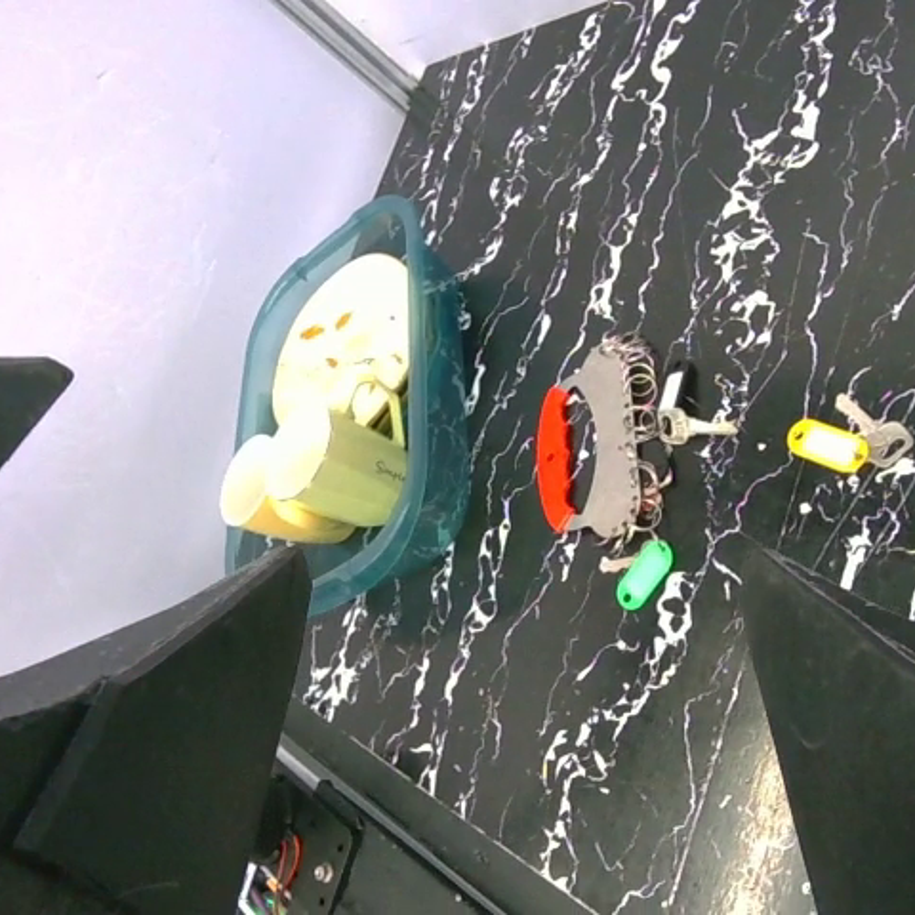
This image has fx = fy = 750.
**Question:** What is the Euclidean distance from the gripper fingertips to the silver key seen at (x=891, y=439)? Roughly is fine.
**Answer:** 13 inches

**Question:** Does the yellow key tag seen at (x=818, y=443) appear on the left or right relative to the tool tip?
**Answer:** right

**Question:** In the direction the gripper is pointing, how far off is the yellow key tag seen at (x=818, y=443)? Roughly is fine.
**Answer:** 8 inches

